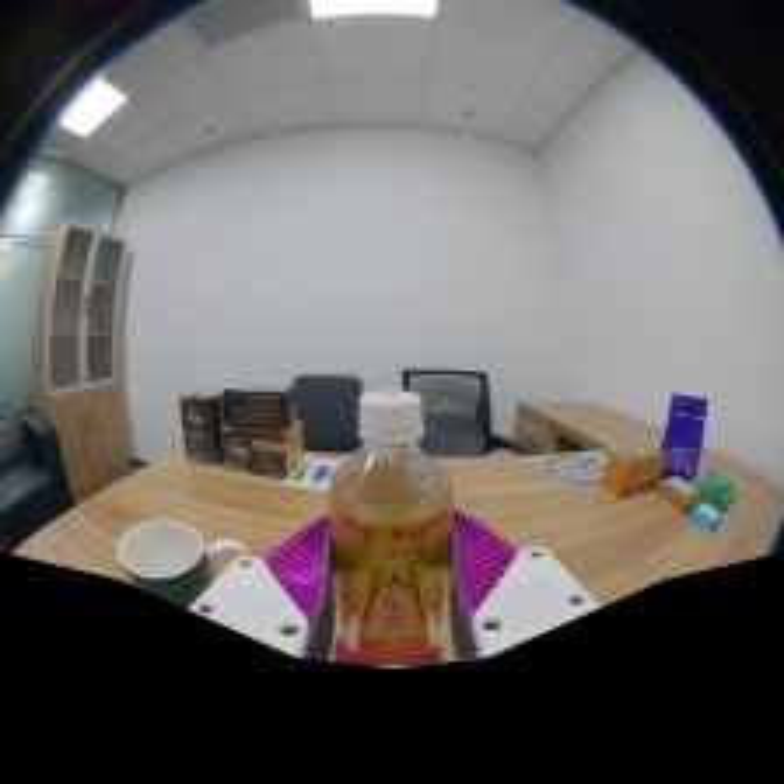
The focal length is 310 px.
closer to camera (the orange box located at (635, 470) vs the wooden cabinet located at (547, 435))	orange box
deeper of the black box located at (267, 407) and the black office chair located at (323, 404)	black office chair
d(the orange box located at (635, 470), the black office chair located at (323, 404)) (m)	1.324
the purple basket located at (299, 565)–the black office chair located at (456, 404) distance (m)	1.259
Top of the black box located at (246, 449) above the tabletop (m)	0.089
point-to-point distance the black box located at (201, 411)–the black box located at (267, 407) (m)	0.161
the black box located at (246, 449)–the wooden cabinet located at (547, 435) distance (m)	1.074
